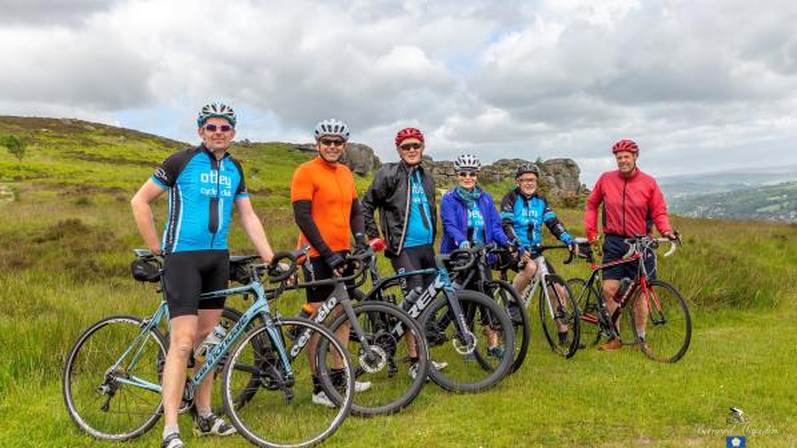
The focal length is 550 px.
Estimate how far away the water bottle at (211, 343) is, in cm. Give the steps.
Edges: (223, 327), (194, 360)
Physical size ≈ 38.5 cm
Apparent size = √((223 - 194)² + (360 - 327)²) = 44 px
Depth = focal length · physical size / apparent size = 550 · 38.5 / 44 = 481.2 cm
